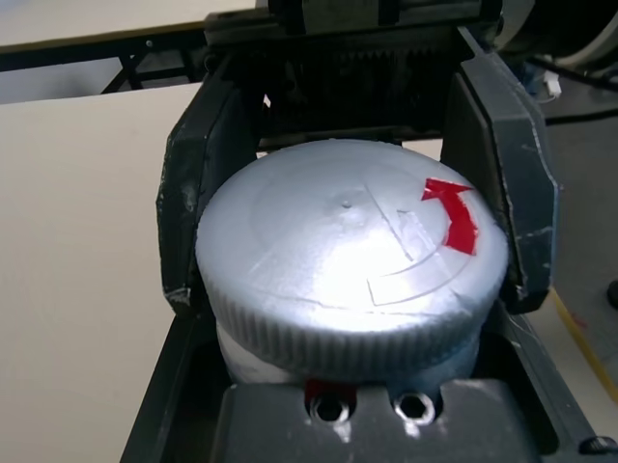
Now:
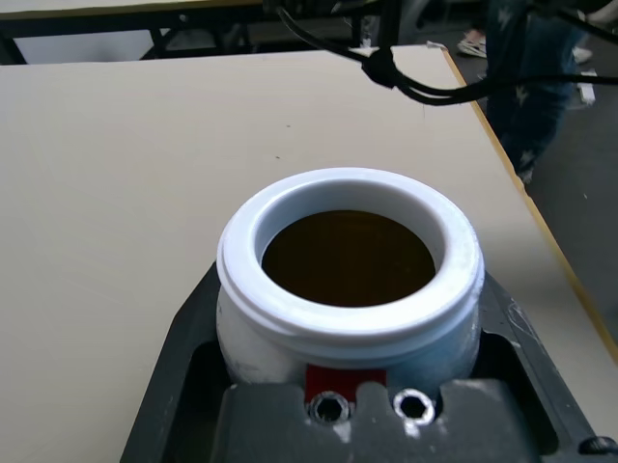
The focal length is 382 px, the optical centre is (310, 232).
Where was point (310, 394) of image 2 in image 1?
on the gripper
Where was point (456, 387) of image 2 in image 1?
on the gripper
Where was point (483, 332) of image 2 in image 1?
on the gripper
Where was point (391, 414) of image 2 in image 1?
on the gripper
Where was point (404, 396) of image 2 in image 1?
on the gripper
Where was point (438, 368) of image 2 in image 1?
on the gripper
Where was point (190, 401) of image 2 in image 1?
on the gripper
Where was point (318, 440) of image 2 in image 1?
on the gripper
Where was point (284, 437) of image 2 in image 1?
on the gripper
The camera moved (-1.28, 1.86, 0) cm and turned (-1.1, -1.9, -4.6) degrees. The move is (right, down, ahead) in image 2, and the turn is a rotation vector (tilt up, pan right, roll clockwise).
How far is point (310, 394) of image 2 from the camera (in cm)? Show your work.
Same point in image 1: it moves with the camera, so can't triangulate
Depth by eye ~ 7.0 cm
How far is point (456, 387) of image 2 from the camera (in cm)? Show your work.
Same point in image 1: it moves with the camera, so can't triangulate
Depth by eye ~ 6.7 cm
